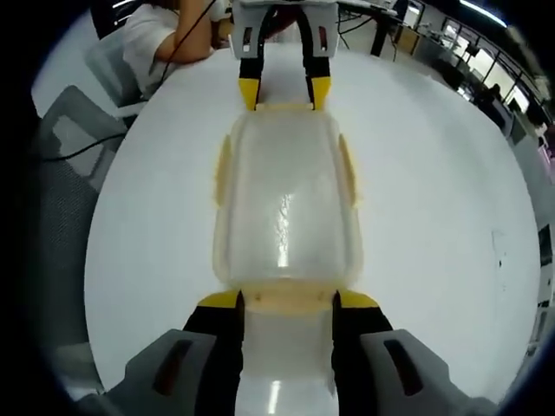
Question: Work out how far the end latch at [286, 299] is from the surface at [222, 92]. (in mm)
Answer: 266

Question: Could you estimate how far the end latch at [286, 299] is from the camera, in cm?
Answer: 11.2

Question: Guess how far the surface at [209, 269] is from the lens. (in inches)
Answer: 5.1

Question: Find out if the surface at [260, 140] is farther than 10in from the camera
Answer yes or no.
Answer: no

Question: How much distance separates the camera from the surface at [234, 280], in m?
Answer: 0.122

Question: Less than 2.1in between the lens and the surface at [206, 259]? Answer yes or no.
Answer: no

